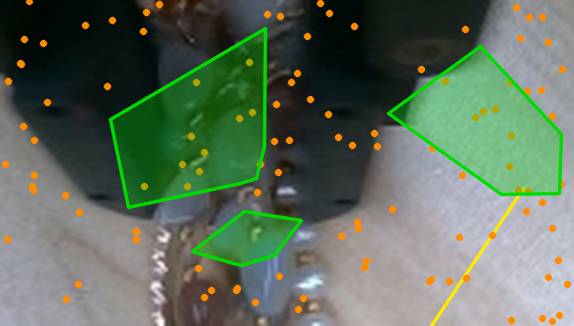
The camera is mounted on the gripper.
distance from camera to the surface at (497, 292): 10.5 centimetres
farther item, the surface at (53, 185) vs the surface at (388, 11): The surface at (53, 185)
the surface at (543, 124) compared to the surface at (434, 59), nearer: The surface at (434, 59)
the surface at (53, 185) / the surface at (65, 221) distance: 0.6 centimetres
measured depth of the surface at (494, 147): 10.9 centimetres
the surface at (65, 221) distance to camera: 10.7 centimetres
